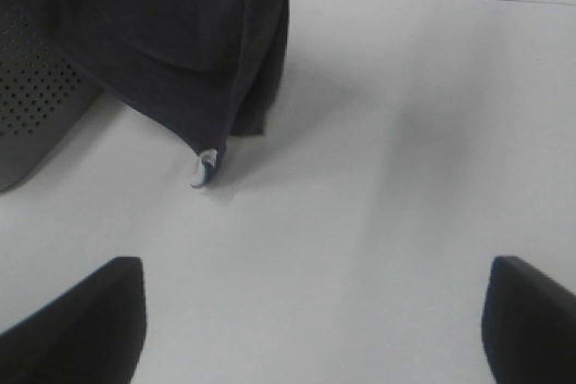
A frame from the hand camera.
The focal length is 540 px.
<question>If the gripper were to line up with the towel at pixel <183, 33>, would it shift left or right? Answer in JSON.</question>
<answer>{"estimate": "left"}</answer>
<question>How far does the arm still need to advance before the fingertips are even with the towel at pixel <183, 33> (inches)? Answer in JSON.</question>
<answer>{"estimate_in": 14.4}</answer>
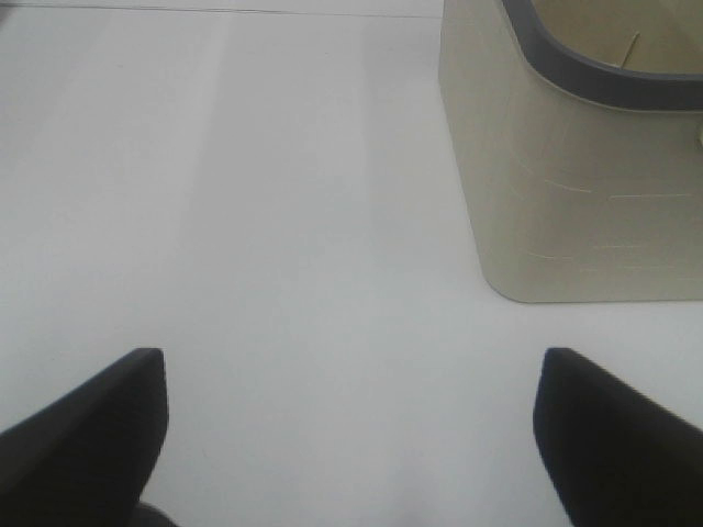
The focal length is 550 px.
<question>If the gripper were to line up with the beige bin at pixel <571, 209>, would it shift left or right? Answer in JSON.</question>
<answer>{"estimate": "right"}</answer>
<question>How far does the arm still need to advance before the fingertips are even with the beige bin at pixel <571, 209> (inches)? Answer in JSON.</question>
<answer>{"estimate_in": 8.0}</answer>
